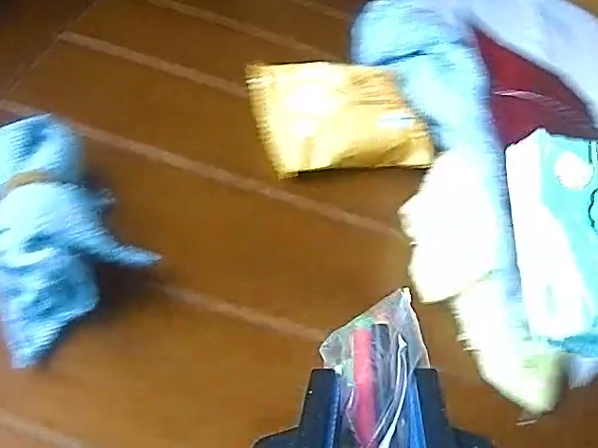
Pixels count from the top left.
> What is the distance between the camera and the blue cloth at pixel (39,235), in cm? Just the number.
14.9
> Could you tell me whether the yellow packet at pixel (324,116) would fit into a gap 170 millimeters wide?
Yes
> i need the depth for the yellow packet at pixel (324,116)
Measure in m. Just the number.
0.254
